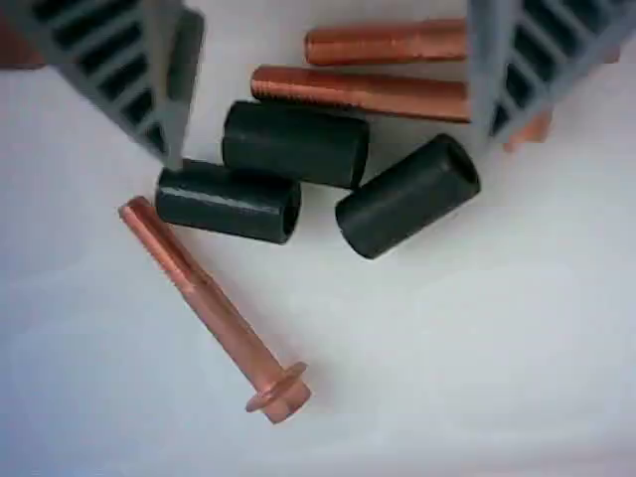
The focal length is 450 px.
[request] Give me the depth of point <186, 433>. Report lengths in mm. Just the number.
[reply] 194
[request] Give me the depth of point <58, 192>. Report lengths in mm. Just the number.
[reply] 199
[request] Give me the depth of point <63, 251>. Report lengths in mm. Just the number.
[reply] 198
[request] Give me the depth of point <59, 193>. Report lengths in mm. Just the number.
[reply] 199
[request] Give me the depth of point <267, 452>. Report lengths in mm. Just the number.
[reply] 190
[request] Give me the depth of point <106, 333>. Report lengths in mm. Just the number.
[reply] 196
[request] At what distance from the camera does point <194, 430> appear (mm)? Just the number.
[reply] 194
